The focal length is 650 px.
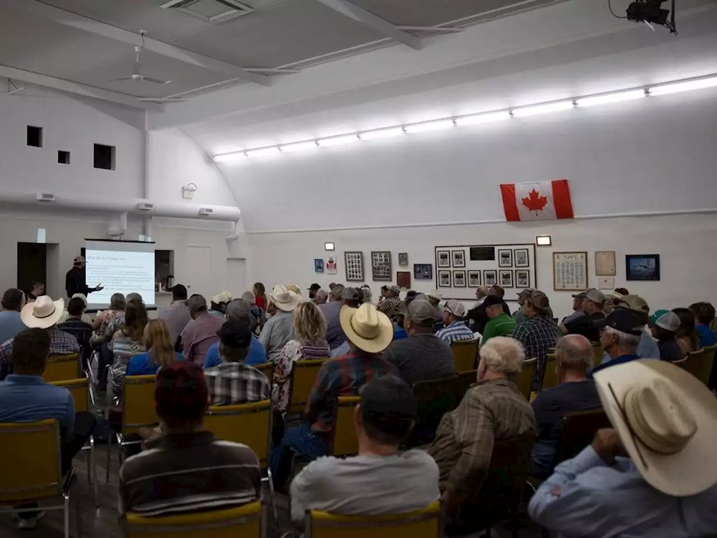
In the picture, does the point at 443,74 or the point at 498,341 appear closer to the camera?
the point at 498,341

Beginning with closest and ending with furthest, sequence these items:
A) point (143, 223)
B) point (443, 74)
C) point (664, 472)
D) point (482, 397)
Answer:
point (664, 472), point (482, 397), point (443, 74), point (143, 223)

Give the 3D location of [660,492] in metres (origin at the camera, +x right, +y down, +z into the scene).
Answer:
(0.84, 0.62, 1.79)

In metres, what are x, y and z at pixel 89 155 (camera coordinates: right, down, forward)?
(-5.36, -2.26, 12.85)

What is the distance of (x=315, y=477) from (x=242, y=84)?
35.1ft

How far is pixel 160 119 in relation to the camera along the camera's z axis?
13.5 metres

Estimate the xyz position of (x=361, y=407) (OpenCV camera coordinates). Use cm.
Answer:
(1, 46, 214)

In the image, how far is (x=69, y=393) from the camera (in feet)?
10.9

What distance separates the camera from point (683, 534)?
1798 mm

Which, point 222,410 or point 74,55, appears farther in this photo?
point 74,55

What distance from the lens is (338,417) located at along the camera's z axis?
3473 mm

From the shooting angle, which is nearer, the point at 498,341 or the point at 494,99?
the point at 498,341

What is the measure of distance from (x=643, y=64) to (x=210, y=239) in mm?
10056

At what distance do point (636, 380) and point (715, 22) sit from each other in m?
7.05

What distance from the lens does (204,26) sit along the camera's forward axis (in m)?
8.94

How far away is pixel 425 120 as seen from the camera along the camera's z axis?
11.1m

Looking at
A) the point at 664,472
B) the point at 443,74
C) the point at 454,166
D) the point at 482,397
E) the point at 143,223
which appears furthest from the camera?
the point at 143,223

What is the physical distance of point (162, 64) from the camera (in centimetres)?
1065

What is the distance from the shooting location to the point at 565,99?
9.44 m

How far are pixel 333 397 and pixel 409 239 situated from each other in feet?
30.8

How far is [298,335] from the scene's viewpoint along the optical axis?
16.2 feet

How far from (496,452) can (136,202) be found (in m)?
11.7

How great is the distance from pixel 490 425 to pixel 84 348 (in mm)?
5175
